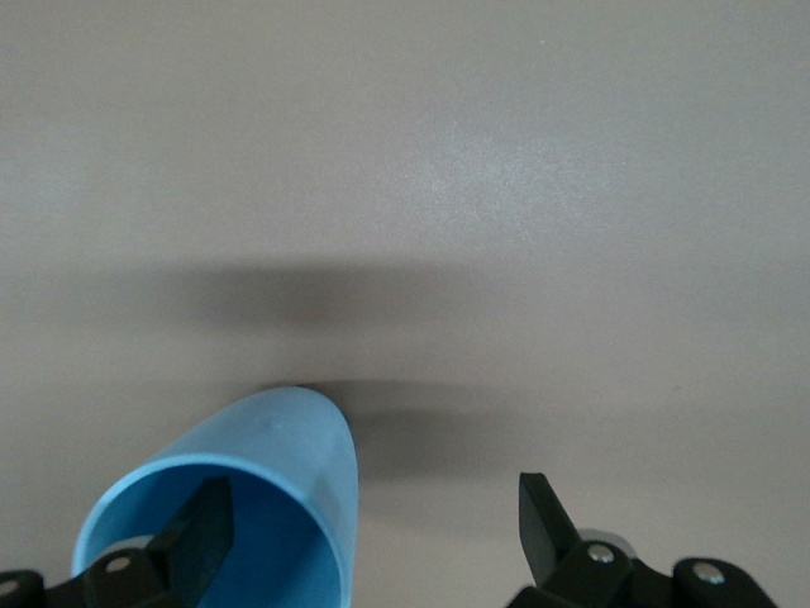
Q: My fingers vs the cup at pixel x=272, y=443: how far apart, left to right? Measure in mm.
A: Left by 32 mm.
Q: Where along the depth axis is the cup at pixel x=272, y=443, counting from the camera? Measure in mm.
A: 154 mm.
